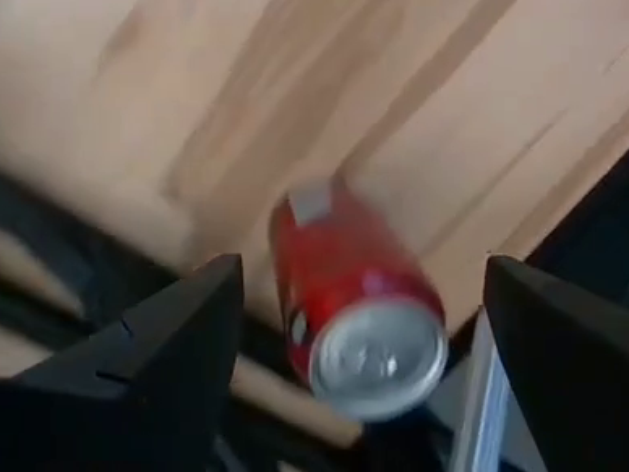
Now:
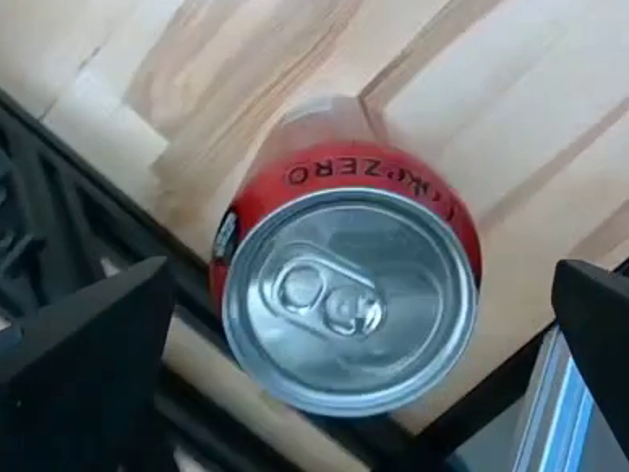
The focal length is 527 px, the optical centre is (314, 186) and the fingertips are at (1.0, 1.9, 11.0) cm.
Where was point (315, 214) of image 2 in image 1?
[356, 318]
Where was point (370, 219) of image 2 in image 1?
[385, 315]
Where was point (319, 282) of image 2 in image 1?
[361, 352]
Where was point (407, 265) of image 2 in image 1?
[405, 331]
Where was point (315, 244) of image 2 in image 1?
[357, 333]
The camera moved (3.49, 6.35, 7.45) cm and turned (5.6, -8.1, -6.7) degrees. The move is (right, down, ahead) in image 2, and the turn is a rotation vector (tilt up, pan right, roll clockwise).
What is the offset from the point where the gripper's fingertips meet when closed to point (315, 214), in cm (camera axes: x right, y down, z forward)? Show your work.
Same point in image 1: (356, 318)
Lens distortion: small
With the camera's turn undone = (356, 318) rotated by (-5.6, 8.1, 6.7) degrees = (415, 386)
Shift in y = 386 - 214 = 172 px
Pixels from centre = 386 - 186 = 200 px
Depth = (focal length * move down - pixels from centre * move ahead) / shift = (527 * 6.35 - 200 * 7.45) / 172 = (3346.45 - 1490) / 172 = 1856.45 / 172 = 10.8 cm
Right of the camera = (x - centre x) * depth / focal length = (315 - 314) * 10.8 / 527 = 0.0 cm
Down from the camera = (y - centre y) * depth / focal length = (214 - 186) * 10.8 / 527 = 0.6 cm
From the fingertips = (right, down, depth) - fingertips = (0.0, 0.6, 10.8) - (1.0, 1.9, 11.0) = (-1.0, -1.3, -0.2) cm
Between the fingers? maybe
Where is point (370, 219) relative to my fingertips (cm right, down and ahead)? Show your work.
Same point in image 1: (385, 315)
Lens distortion: small
With the camera's turn undone = (385, 315) rotated by (-5.6, 8.1, 6.7) degrees = (446, 388)
Shift in y = 388 - 219 = 169 px
Pixels from centre = 388 - 186 = 202 px
Depth = (focal length * move down - pixels from centre * move ahead) / shift = (527 * 6.35 - 202 * 7.45) / 169 = (3346.45 - 1504.9) / 169 = 1841.55 / 169 = 10.9 cm
Right of the camera = (x - centre x) * depth / focal length = (370 - 314) * 10.9 / 527 = 1.2 cm
Down from the camera = (y - centre y) * depth / focal length = (219 - 186) * 10.9 / 527 = 0.7 cm
From the fingertips = (right, down, depth) - fingertips = (1.2, 0.7, 10.9) - (1.0, 1.9, 11.0) = (0.2, -1.2, -0.1) cm
Between the fingers? maybe
